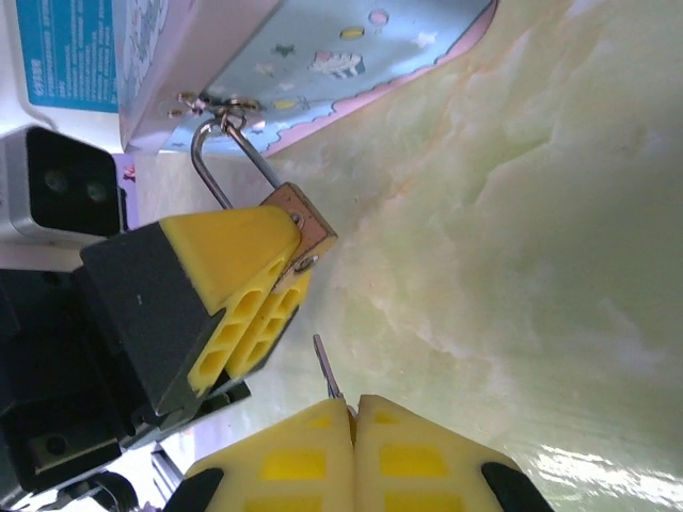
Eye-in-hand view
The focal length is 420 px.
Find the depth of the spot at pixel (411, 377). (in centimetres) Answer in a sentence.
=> The depth of the spot at pixel (411, 377) is 14.7 cm.
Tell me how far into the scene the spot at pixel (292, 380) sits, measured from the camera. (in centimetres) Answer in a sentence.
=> From the viewpoint of this photo, the spot at pixel (292, 380) is 22.7 cm away.
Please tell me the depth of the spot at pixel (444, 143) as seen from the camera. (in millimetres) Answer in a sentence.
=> The spot at pixel (444, 143) sits 129 mm from the camera.
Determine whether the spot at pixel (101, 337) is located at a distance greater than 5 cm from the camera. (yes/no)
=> yes
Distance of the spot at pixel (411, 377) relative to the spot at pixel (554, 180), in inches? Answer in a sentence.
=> As the crow flies, the spot at pixel (554, 180) to the spot at pixel (411, 377) is 3.2 in.
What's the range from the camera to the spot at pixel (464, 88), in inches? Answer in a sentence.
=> The spot at pixel (464, 88) lies at roughly 4.8 in from the camera.
